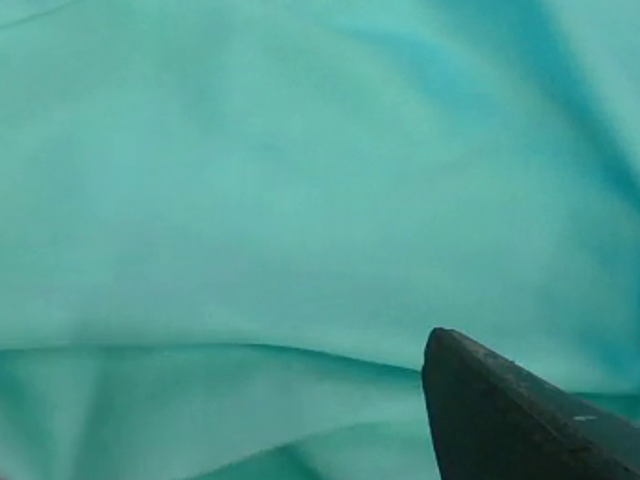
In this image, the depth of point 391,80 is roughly 28.1 cm.
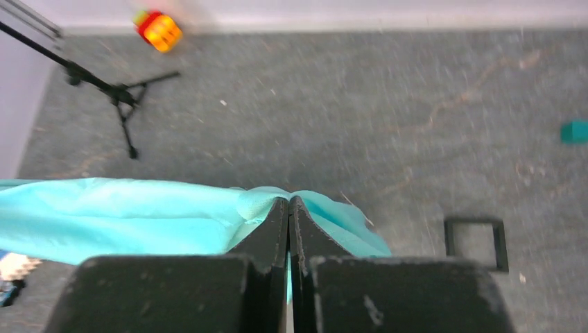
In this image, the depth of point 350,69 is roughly 51.7 cm.
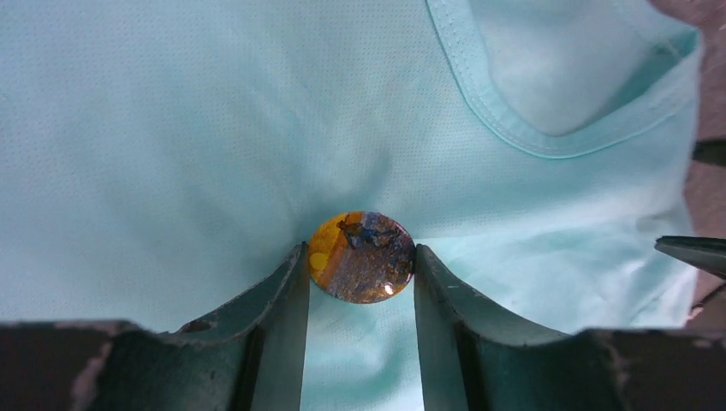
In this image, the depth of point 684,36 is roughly 18.4 cm.
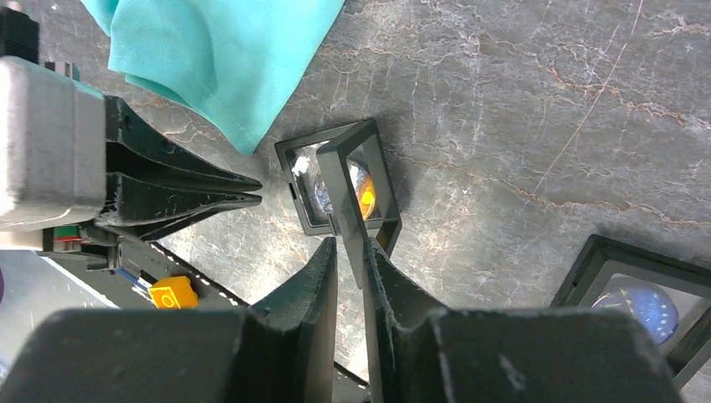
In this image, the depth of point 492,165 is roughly 20.7 cm.
